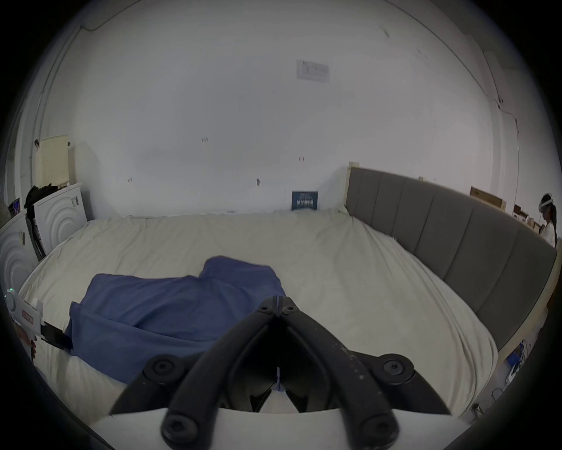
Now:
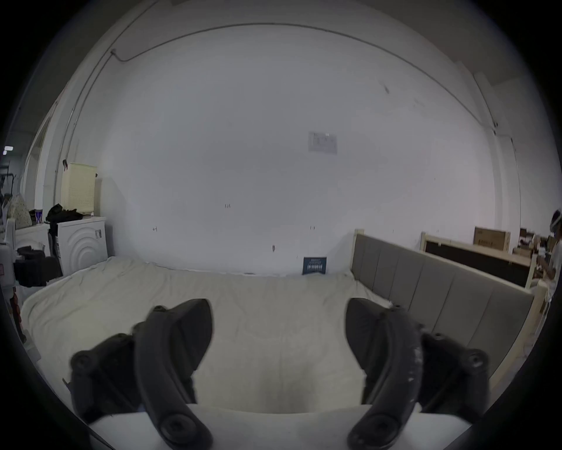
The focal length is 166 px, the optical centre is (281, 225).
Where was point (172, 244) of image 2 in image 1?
[148, 191]
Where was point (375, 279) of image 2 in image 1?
[374, 214]
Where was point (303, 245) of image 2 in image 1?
[291, 178]
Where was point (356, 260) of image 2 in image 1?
[350, 195]
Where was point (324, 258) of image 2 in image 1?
[315, 193]
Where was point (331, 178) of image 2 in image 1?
[322, 106]
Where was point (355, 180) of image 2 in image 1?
[348, 111]
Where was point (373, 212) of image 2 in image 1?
[368, 147]
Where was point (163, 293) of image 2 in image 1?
[135, 243]
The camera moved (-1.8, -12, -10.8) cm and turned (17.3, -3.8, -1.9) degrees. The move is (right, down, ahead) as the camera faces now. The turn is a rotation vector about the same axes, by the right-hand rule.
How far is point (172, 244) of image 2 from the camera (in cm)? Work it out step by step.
Match in image 1: (148, 191)
Lens distortion: too large to triangulate
Depth by eye ≈ 111.3 cm
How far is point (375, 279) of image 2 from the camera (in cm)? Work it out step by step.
Match in image 1: (374, 214)
Lens distortion: too large to triangulate
Depth by eye ≈ 78.0 cm
